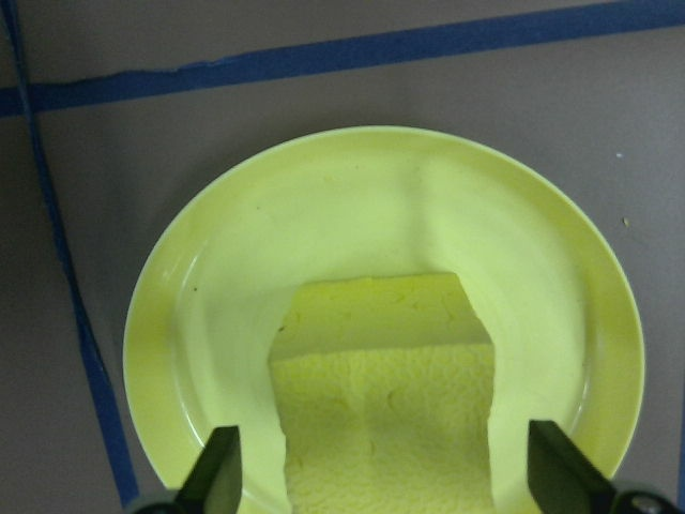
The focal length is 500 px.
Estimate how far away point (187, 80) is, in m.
0.18
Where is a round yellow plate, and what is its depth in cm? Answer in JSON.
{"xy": [375, 202], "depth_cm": 18.1}
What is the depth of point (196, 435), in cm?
20.8
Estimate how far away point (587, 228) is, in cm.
17.5
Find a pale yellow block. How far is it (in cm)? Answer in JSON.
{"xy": [385, 428], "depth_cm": 14.3}
